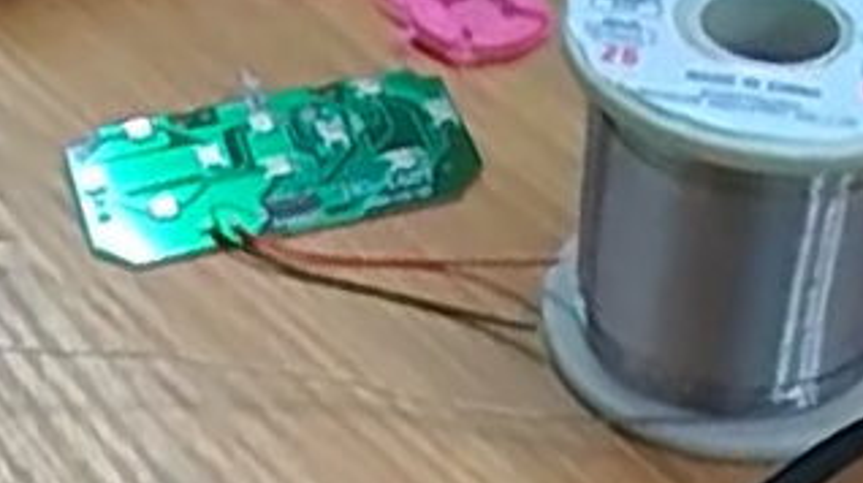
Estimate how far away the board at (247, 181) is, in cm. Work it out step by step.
Opposite edges: (75, 205), (466, 123)
Physical size ≈ 7.6 cm
Size in the image = √((466 - 75)² + (205 - 123)²) = 400 px
Focal length ≈ 1770 px
Depth = focal length × physical size / size in the image = 1770 × 7.6 / 400 = 33.6 cm
